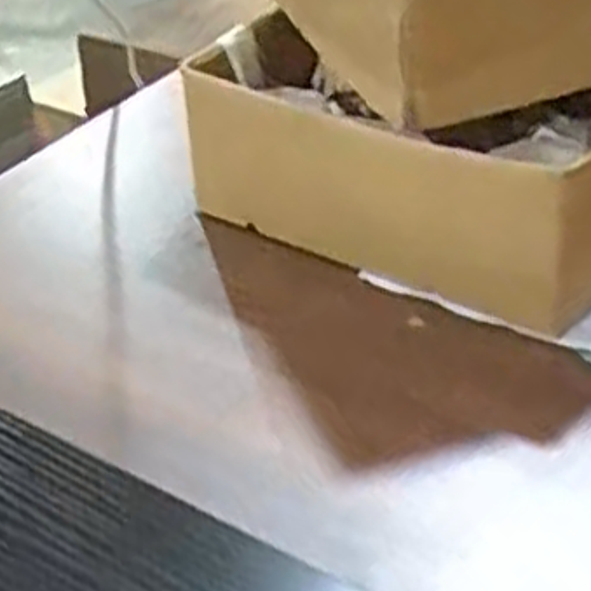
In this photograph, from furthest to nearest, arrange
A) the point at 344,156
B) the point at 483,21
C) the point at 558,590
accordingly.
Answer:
the point at 344,156, the point at 483,21, the point at 558,590

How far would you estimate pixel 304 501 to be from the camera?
65.9 cm

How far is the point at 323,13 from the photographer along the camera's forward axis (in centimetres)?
82.7

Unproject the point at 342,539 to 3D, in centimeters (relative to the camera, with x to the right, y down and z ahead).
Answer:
(2.4, 13.0, 64.3)

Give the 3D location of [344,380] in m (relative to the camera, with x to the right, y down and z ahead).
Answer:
(0.031, 0.056, 0.783)

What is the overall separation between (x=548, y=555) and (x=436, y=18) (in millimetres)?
301

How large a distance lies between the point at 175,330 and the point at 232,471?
112 millimetres

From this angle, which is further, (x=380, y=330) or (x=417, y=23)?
(x=380, y=330)

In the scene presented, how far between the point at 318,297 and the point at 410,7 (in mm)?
215

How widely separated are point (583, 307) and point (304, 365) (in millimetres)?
181

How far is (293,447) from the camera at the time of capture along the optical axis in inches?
26.70

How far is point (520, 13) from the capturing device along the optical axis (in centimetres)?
69.1

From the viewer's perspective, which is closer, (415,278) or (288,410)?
(288,410)

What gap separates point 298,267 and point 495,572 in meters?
0.28

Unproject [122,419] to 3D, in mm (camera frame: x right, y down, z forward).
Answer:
(-107, 77, 730)

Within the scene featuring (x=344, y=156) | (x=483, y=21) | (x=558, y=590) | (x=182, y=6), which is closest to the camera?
(x=558, y=590)

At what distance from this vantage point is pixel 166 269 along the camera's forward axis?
0.82 meters

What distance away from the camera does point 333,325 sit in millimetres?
788

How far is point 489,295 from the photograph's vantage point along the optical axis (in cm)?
81.5

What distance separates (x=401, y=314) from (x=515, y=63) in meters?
0.18

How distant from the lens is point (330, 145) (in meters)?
0.76

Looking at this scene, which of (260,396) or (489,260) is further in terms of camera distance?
(489,260)

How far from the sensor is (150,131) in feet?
3.06
